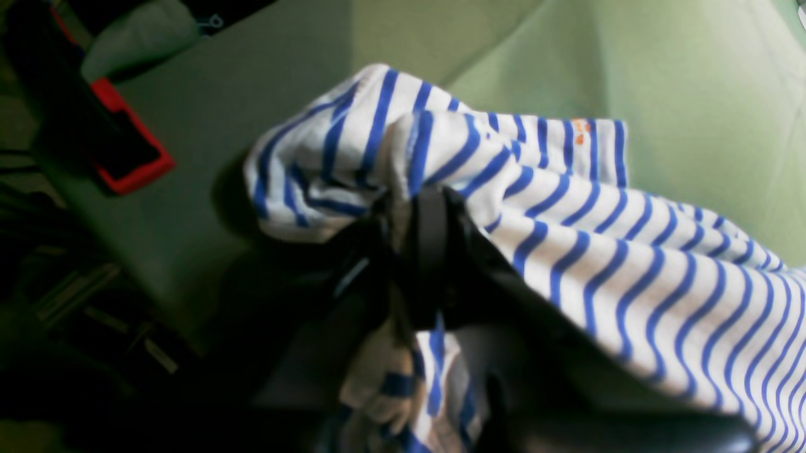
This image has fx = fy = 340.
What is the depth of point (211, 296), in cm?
16.1
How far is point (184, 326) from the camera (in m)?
0.155
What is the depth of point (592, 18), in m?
0.267
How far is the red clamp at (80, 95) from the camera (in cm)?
15.8
